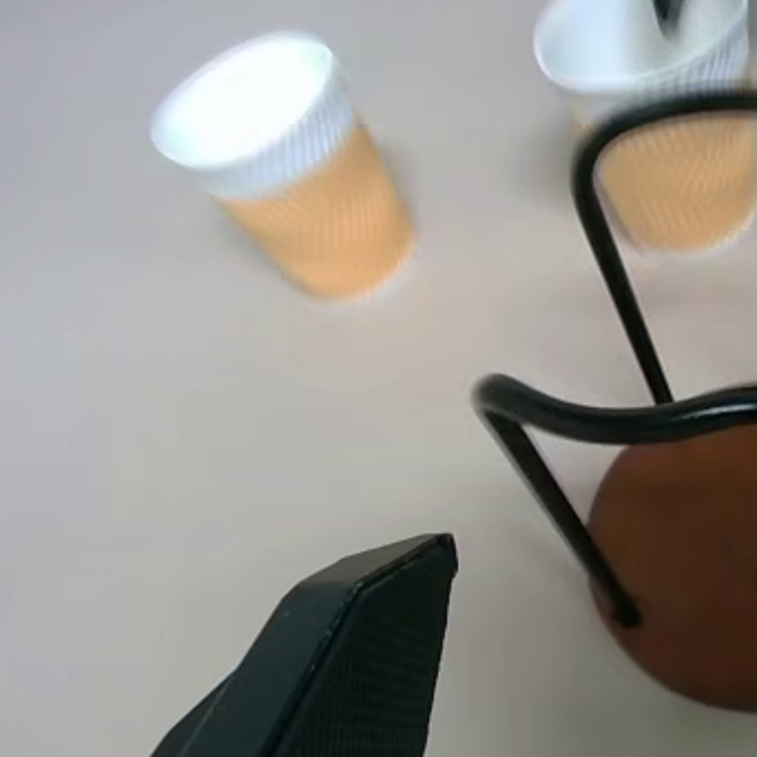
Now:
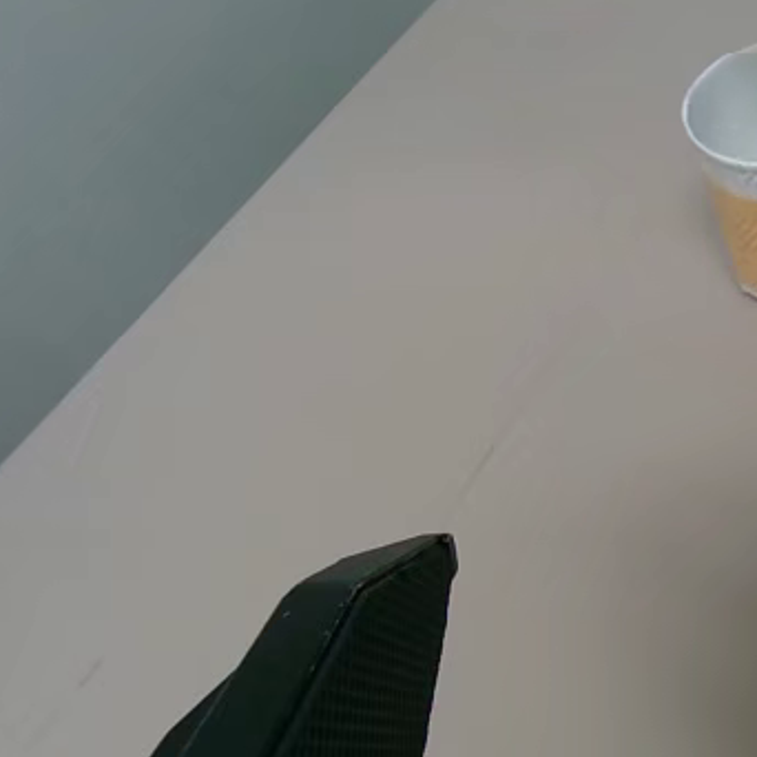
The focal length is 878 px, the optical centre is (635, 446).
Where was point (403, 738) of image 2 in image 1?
on the gripper
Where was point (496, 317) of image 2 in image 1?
out of view
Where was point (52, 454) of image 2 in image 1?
out of view
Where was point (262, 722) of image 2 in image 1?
on the gripper
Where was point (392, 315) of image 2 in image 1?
out of view
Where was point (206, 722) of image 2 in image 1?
on the gripper
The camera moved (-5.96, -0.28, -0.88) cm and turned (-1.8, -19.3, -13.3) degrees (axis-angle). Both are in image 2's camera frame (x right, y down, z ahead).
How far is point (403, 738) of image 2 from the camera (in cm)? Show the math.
Same point in image 1: it moves with the camera, so can't triangulate
Depth: about 8.6 cm
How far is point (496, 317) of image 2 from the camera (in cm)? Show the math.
Same point in image 1: out of view, so can't triangulate
Depth: about 44.5 cm
